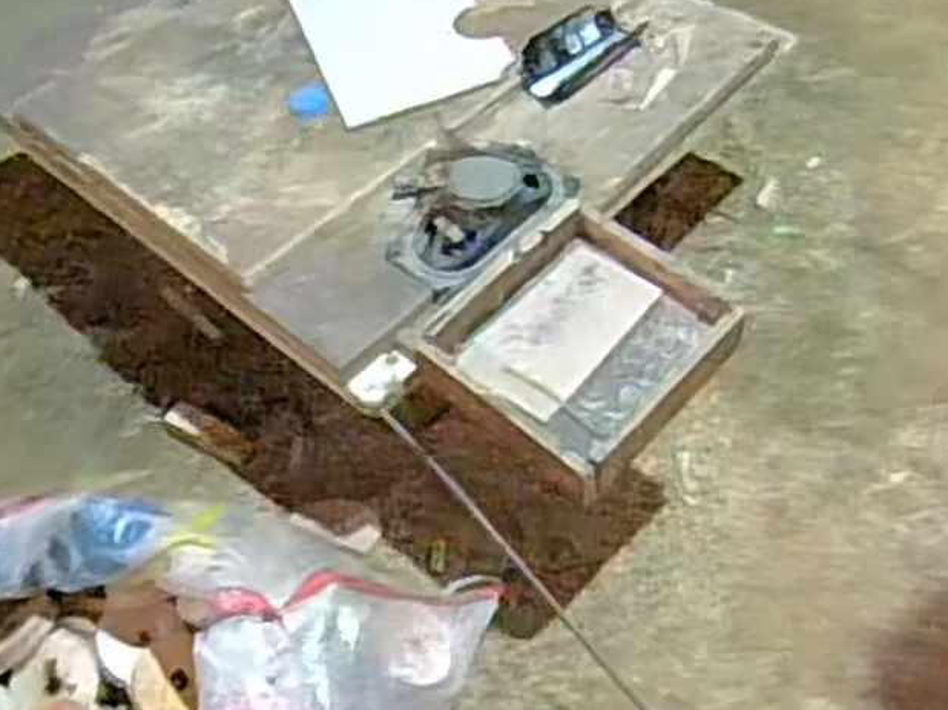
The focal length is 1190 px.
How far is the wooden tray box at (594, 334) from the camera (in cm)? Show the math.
Edge pixels: (658, 251), (491, 433)
Physical span: about 14.6 cm
Span in pixels = sqrt((658 - 491)^2 + (433 - 251)^2) = 247 px
Distance = focal length * physical span / span in pixels = 1190 * 14.6 / 247 = 70.3 cm
